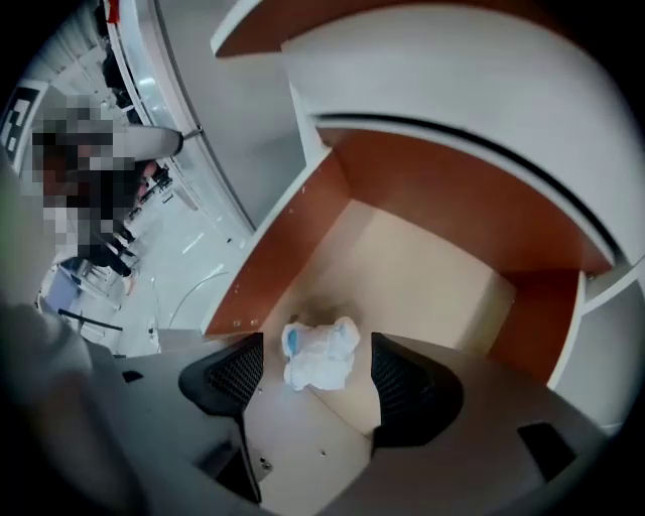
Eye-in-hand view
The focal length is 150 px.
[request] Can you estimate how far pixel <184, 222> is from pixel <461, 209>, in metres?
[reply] I get 1.683 m.
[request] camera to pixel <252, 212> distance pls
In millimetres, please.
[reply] The camera is 508 mm from pixel <252, 212>.
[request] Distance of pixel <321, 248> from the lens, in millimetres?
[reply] I'd say 219 mm.
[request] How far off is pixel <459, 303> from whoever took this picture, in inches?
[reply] The depth is 5.5 in.
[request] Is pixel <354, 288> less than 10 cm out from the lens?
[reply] No.
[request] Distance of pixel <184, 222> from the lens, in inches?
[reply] 42.2 in, roughly.
